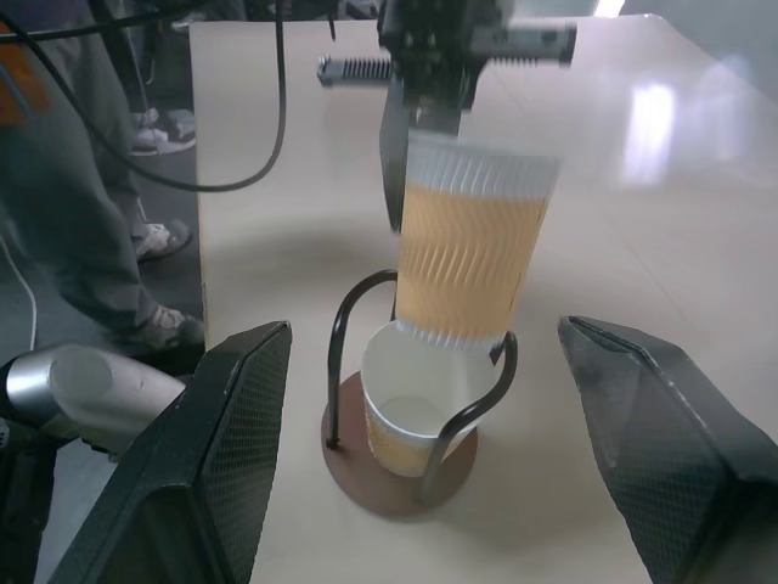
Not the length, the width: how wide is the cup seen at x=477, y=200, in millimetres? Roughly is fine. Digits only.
51
